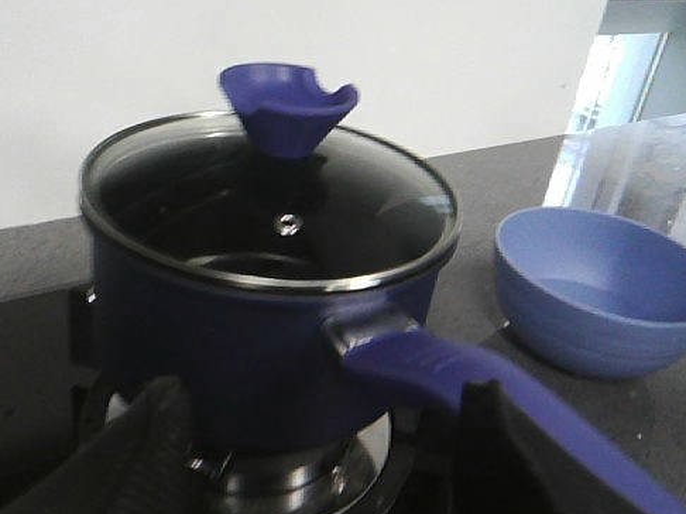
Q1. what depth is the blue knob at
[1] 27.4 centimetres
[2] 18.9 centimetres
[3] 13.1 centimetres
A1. 1

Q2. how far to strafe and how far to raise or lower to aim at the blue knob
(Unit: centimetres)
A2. 1.3 centimetres left; 2.0 centimetres up

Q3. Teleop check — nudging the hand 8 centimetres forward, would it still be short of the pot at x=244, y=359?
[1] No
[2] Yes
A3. 2

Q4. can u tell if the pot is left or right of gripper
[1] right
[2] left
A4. 2

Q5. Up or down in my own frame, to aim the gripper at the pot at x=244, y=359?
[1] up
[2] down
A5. 2

